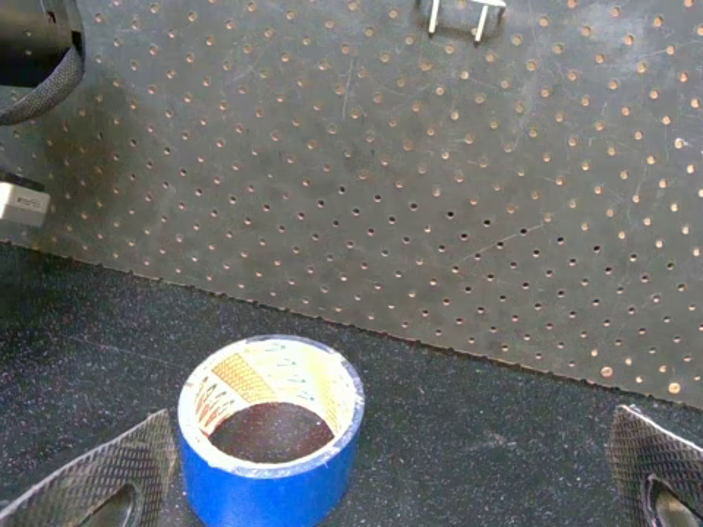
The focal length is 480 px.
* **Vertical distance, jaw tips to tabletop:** 0.16 m
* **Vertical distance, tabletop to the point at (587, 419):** 0.00 m
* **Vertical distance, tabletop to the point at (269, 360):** 0.04 m
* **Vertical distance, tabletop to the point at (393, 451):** 0.00 m
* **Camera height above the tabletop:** 0.23 m
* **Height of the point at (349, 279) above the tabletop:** 0.04 m
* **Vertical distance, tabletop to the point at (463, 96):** 0.18 m
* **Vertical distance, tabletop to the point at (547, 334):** 0.03 m
